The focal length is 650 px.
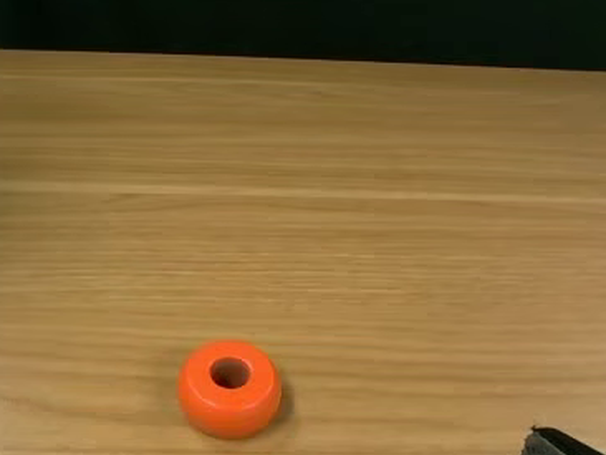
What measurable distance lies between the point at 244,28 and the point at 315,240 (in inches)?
15.33

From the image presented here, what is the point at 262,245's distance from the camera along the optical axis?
1.229 feet

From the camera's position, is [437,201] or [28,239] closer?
[28,239]

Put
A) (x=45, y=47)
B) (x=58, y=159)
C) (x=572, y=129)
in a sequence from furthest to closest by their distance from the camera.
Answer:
(x=45, y=47)
(x=572, y=129)
(x=58, y=159)

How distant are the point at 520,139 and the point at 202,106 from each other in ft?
0.817

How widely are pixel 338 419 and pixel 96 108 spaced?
326 millimetres

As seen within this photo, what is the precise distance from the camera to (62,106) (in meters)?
0.487

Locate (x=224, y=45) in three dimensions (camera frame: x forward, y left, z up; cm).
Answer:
(70.6, 8.7, 20.1)

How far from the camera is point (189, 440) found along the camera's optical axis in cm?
26.2

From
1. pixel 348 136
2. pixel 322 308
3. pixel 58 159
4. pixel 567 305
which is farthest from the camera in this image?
pixel 348 136

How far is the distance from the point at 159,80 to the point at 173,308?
0.934 ft

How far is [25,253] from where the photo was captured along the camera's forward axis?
0.340 meters

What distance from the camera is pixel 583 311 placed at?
0.366 m

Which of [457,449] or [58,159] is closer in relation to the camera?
[457,449]

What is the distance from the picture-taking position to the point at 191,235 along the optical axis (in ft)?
1.225

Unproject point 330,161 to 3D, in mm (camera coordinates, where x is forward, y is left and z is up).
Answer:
(466, -18, 47)

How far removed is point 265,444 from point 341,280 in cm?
11.6

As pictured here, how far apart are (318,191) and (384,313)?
116 millimetres

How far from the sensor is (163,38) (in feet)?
2.287

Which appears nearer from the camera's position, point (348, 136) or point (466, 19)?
point (348, 136)

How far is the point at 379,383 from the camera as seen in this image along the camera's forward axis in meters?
0.304

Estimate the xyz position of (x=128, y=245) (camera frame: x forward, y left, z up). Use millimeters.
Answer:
(358, 100, -10)

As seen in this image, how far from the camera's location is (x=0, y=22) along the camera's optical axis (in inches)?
26.45
